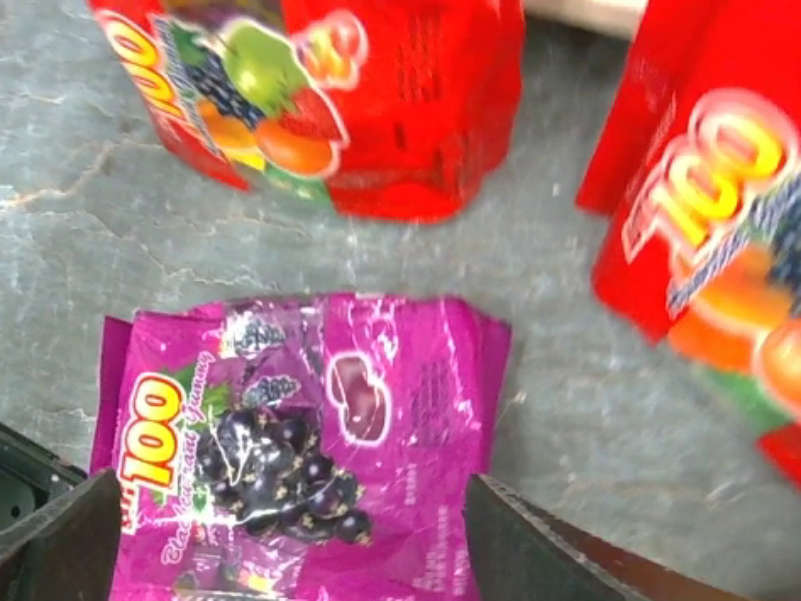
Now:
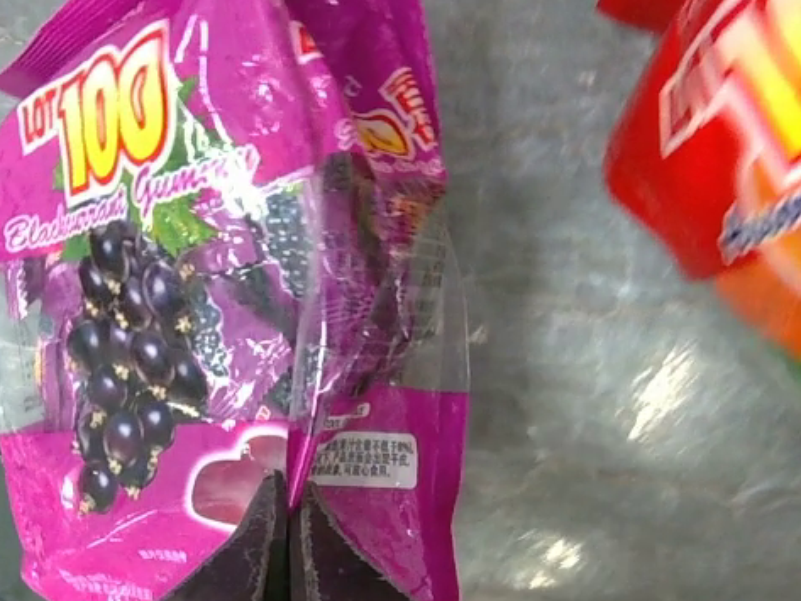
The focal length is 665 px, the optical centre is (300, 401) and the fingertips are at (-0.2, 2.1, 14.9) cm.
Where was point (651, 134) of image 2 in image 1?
[619, 253]
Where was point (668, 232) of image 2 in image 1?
[634, 312]
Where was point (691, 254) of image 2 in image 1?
[651, 321]
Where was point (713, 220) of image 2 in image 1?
[661, 294]
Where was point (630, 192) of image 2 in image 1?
[609, 292]
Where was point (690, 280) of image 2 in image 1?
[653, 345]
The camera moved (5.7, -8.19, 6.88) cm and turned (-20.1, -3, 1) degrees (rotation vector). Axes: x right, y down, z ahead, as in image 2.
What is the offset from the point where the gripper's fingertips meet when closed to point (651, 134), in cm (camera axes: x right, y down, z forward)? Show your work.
In image 1: (619, 253)
Lens distortion: small
Corrected for the turn = (619, 253) rotated by (20.1, 3, -1) degrees = (715, -42)
Disparity in y = -42 − 134 = -176 px
Pixels from centre = -42 − 401 = -443 px
Depth = (focal length × move down − pixels from centre × move ahead) / disparity = (665 × (-8.19) − (-443) × 6.88) / (-176) = (-5446.35 − (-3047.84)) / (-176) = -2398.51 / (-176) = 13.6 cm
Right of the camera = (x − centre x) × depth / focal length = (651 − 300) × 13.6 / 665 = 7.2 cm
Down from the camera = (y − centre y) × depth / focal length = (134 − 401) × 13.6 / 665 = -5.5 cm
Offset = (right, down, depth) − fingertips = (7.2, -5.5, 13.6) − (-0.2, 2.1, 14.9) = (7.4, -7.6, -1.3) cm
If I closed now, would that point be between the fingertips? no
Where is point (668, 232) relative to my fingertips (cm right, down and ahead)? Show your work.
In image 1: (634, 312)
Lens distortion: small
Corrected for the turn = (634, 312) rotated by (20.1, 3, -1) degrees = (720, 37)
Disparity in y = 37 − 232 = -195 px
Pixels from centre = 37 − 401 = -364 px
Depth = (focal length × move down − pixels from centre × move ahead) / disparity = (665 × (-8.19) − (-364) × 6.88) / (-195) = (-5446.35 − (-2504.32)) / (-195) = -2942.03 / (-195) = 15.1 cm
Right of the camera ≈ 8.5 cm
Down from the camera ≈ -3.9 cm
Offset = (right, down, depth) − fingertips = (8.5, -3.9, 15.1) − (-0.2, 2.1, 14.9) = (8.7, -6.0, 0.2) cm
If I closed now, would that point be between the fingertips? no
